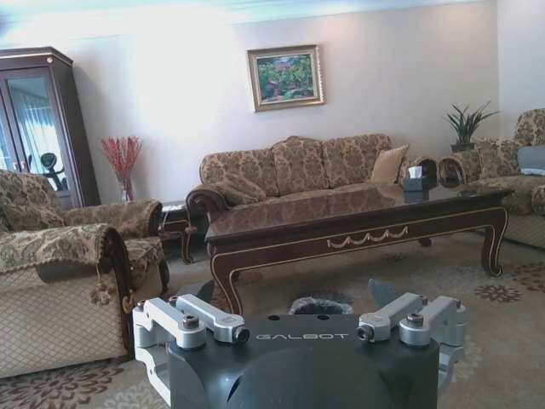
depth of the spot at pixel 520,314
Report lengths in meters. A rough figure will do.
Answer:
1.5 metres
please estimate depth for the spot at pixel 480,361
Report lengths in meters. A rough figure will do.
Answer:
1.2 metres
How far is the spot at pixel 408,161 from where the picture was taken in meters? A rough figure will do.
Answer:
3.1 metres
